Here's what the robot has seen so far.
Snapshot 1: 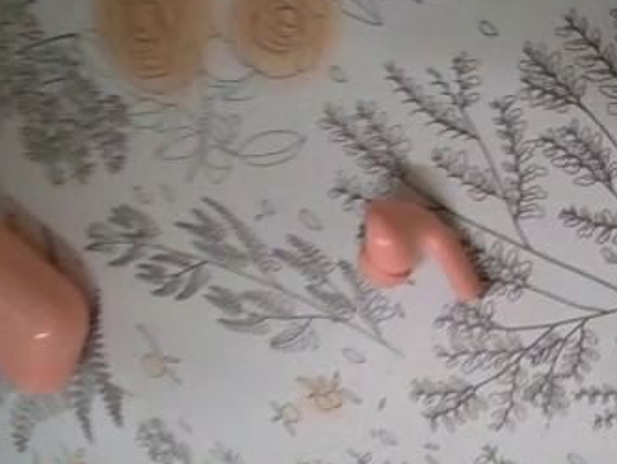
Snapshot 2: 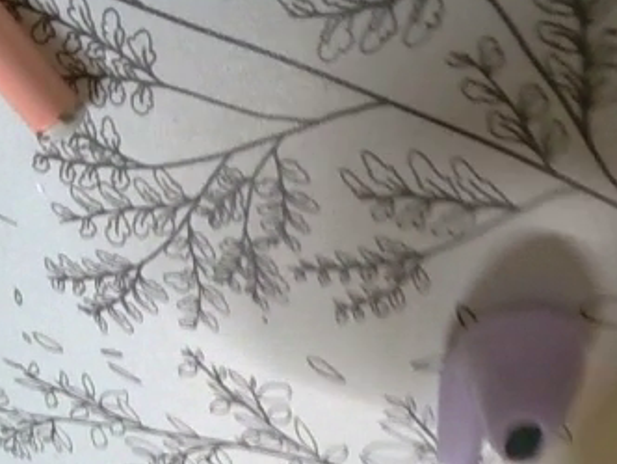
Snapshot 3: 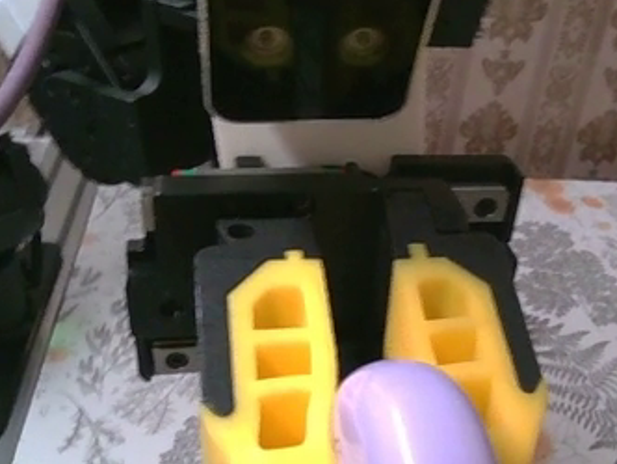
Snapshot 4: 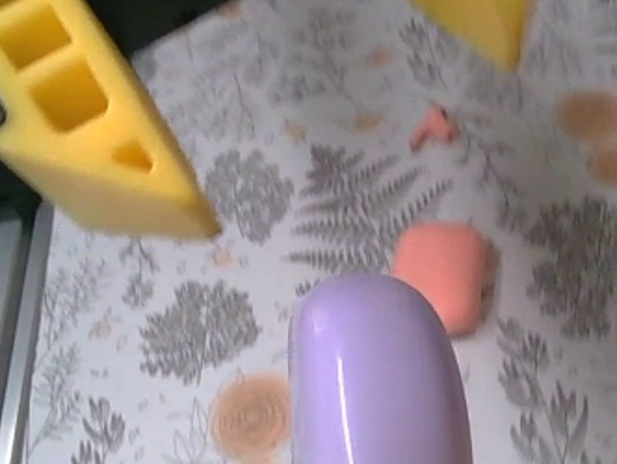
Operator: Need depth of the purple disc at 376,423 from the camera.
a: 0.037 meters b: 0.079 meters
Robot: b: 0.079 meters
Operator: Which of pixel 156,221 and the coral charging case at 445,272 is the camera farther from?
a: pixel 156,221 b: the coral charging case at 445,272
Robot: b: the coral charging case at 445,272
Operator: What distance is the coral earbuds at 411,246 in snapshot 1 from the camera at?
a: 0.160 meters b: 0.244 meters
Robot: a: 0.160 meters
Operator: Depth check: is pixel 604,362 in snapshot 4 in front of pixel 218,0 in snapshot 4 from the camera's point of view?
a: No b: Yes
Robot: a: No
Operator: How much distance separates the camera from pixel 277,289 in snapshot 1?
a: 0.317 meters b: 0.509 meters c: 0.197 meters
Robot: c: 0.197 meters
